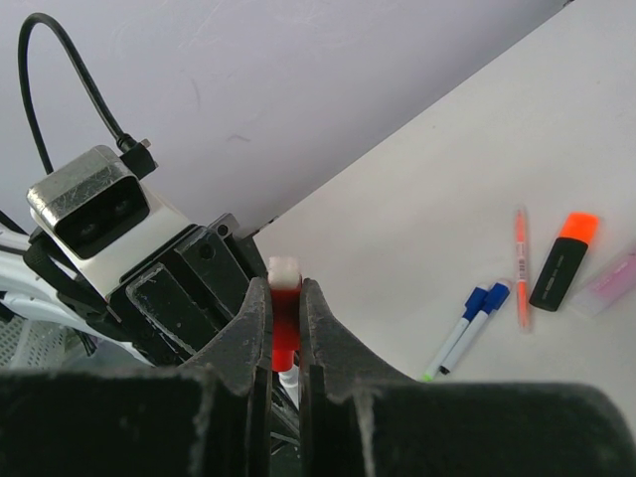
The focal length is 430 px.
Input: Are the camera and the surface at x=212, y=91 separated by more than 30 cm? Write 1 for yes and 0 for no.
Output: 1
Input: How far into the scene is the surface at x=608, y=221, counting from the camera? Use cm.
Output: 42.1 cm
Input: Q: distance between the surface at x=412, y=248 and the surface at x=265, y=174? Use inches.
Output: 11.6 in
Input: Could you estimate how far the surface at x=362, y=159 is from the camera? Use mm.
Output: 679 mm
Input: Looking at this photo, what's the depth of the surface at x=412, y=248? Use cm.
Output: 51.7 cm
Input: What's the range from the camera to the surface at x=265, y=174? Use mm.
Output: 701 mm
